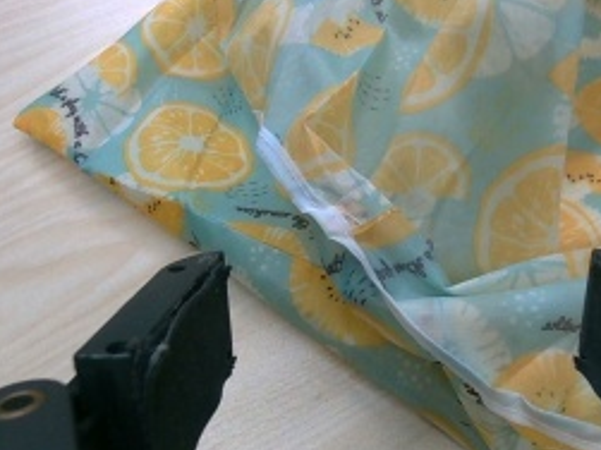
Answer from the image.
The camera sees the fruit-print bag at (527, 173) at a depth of 5.9 in.
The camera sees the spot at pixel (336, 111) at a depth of 6.9 in.
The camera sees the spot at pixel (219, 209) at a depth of 8.3 in.
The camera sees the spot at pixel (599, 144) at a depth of 8.4 in.
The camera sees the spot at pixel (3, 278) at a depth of 8.9 in.
